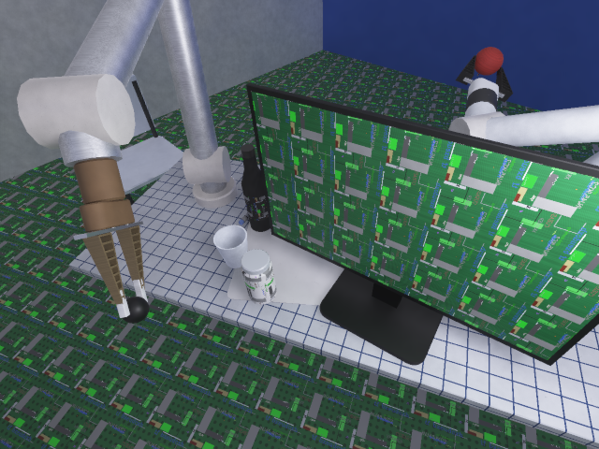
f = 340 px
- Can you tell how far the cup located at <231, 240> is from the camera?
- approx. 31.5 inches
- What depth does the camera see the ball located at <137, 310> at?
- approx. 19.5 inches
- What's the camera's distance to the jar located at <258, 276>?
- approx. 25.4 inches
